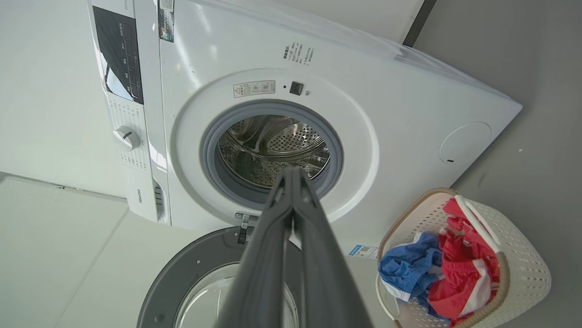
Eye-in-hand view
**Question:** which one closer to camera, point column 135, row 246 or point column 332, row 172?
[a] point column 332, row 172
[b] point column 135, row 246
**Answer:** [a]

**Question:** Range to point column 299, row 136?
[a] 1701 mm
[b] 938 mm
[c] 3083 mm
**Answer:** [b]

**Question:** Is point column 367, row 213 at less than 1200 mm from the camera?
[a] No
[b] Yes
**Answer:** [b]

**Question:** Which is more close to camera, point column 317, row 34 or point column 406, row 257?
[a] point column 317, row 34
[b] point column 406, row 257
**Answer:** [a]

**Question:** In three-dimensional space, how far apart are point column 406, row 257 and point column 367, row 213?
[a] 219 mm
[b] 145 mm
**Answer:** [b]

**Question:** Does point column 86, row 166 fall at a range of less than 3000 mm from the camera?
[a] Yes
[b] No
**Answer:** [a]

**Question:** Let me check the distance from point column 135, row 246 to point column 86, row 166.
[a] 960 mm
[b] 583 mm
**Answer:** [b]

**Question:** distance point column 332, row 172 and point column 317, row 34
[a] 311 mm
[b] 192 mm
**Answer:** [a]

